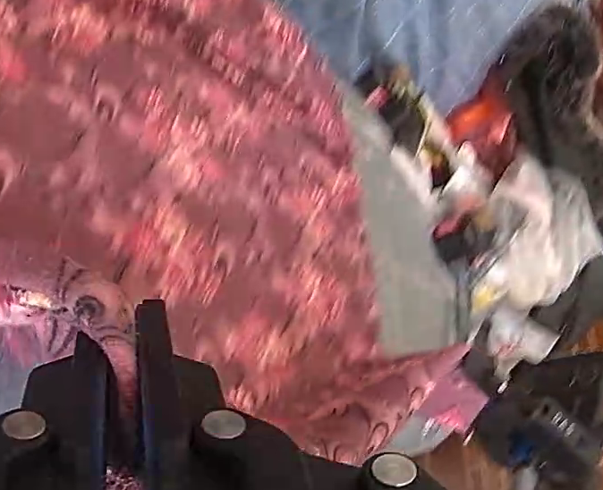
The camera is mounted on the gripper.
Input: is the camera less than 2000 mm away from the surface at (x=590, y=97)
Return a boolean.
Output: true
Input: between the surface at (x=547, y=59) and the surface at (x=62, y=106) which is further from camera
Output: the surface at (x=547, y=59)
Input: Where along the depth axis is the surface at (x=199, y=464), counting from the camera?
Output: 76 mm
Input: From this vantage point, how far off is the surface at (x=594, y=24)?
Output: 939 mm
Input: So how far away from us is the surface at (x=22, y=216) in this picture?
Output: 198 mm
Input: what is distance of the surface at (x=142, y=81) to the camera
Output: 286 mm
